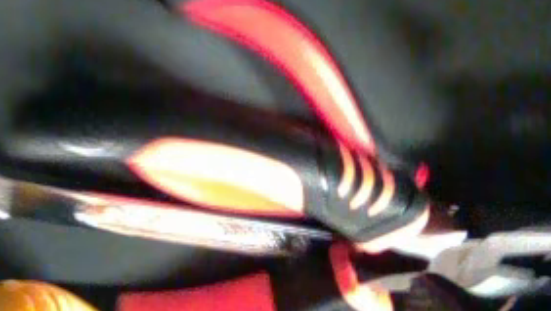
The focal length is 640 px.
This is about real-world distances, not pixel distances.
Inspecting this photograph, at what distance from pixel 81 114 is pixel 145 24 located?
2.6cm

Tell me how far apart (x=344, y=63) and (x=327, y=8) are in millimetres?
14

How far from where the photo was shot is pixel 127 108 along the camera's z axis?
0.145 m

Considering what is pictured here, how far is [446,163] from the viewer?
0.571 ft

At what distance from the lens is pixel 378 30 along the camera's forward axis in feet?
0.504

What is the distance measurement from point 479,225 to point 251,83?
6.0cm

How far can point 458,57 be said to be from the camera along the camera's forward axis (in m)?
0.162

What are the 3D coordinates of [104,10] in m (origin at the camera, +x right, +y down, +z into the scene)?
(-0.038, -0.032, 0.137)

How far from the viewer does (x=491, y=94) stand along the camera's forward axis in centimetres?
16.8

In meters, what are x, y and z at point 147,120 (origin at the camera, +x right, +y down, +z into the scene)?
(-0.029, -0.008, 0.143)

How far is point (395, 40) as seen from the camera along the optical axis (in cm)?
15.6

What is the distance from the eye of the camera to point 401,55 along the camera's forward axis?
15.8 centimetres

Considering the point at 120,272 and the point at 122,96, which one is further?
the point at 120,272

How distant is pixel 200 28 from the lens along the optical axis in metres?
0.143

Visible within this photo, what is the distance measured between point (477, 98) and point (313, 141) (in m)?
0.053

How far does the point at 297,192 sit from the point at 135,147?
37 mm

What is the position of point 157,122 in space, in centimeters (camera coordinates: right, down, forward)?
(-2.7, -0.8, 14.3)

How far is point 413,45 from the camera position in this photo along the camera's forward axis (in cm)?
15.8

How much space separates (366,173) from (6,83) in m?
0.083

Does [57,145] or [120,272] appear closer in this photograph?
[57,145]
